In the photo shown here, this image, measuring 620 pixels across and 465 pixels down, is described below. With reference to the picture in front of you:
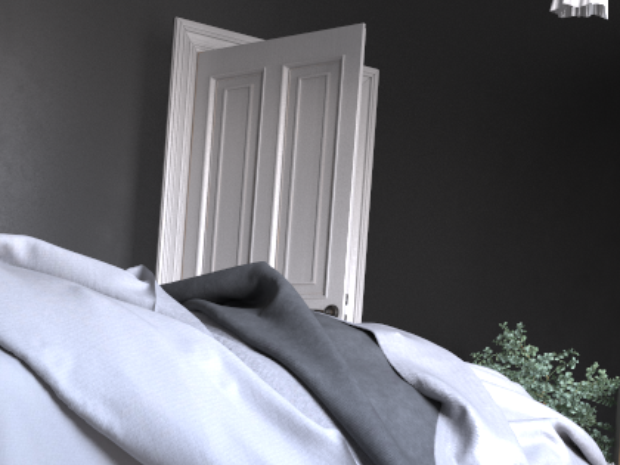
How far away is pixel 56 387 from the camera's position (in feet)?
7.31

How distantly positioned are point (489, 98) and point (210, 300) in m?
5.71

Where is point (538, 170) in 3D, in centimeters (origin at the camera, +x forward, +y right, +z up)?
(864, 145, 38)

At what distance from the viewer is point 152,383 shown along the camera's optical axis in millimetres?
2296

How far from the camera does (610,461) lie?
728 centimetres

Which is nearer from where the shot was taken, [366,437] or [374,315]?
[366,437]

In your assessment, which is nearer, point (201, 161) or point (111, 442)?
point (111, 442)

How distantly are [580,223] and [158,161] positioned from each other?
10.6ft

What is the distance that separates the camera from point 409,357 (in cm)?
273

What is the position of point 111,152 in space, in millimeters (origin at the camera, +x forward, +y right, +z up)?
(6739, -1019, 409)

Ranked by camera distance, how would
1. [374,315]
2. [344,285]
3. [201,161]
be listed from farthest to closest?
[374,315], [201,161], [344,285]

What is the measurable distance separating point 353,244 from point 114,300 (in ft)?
17.1

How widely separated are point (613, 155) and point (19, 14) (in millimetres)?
4343

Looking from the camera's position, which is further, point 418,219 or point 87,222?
point 418,219

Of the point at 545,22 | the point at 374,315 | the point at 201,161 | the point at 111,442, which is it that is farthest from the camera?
the point at 545,22

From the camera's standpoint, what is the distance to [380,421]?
244cm

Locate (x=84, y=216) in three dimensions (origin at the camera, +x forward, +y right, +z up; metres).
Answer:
(6.62, -1.14, 0.09)

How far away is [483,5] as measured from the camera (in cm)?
842

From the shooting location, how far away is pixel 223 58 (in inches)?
275

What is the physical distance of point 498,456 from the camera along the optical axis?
2551 mm

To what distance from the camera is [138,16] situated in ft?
22.6

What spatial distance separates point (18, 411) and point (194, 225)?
15.6 feet

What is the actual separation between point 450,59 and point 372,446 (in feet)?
19.8
